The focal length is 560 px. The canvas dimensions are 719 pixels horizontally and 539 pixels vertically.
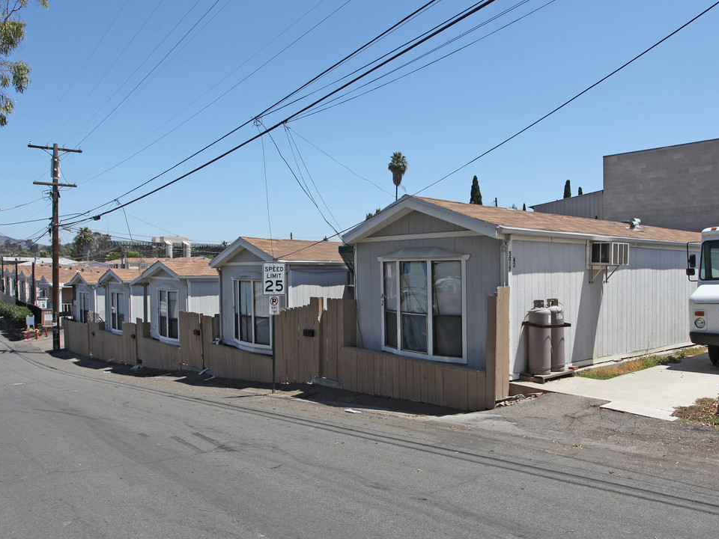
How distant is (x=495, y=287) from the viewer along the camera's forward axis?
9.15m

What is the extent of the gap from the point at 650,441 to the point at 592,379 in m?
3.42

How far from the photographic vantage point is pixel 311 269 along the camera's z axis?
15188 mm

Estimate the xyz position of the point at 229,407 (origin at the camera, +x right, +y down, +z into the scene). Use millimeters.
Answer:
(-2557, 2718, 10931)

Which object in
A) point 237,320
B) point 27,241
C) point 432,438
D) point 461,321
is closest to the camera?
point 432,438

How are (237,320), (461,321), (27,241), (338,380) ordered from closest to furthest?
(461,321) < (338,380) < (237,320) < (27,241)

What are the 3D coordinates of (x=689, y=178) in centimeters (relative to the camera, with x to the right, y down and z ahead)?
(1465, -404, 2470)

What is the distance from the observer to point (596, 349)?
11099 mm

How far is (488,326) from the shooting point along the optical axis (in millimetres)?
8499

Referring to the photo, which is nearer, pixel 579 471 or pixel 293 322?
pixel 579 471

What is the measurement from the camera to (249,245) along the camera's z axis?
15126mm

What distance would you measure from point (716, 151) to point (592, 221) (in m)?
14.2

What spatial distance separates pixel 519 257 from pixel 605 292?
3.15 metres

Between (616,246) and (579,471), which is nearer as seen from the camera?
(579,471)

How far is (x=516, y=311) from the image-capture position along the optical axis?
30.8ft

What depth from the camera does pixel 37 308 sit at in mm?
45355

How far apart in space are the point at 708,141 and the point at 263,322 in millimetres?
20978

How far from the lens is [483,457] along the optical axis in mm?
6171

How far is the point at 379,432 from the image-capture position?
25.5ft

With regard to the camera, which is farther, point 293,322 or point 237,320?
point 237,320

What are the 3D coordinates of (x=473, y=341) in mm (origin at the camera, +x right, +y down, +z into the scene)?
(1937, 1228, 9436)

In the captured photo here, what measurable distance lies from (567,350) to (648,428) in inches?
137

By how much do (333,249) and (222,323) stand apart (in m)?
4.17
